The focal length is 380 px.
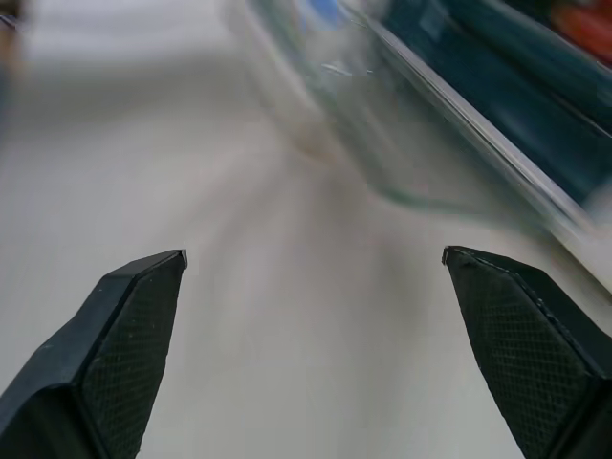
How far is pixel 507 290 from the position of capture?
73 mm

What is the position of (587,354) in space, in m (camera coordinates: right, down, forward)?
(0.043, 0.019, 0.056)

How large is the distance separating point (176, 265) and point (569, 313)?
0.084 m

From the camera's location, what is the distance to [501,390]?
0.075m

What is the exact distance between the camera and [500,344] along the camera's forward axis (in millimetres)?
75

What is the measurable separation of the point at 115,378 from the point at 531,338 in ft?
0.237

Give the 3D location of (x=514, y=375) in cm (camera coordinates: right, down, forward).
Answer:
(4.0, 2.8, 7.0)

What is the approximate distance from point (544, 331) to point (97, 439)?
0.246 feet

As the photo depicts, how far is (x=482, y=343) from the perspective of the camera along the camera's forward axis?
0.273ft

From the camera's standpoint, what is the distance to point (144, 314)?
74mm

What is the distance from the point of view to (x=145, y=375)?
7.4 cm

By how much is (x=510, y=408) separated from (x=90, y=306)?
81 mm

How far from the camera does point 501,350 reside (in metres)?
0.075

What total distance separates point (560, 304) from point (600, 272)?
0.165 m

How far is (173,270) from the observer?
0.092 m

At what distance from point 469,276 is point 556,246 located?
0.559 ft

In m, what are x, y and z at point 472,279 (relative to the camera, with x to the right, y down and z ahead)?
(0.040, 0.012, 0.088)

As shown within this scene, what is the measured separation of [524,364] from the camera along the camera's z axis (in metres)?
0.068
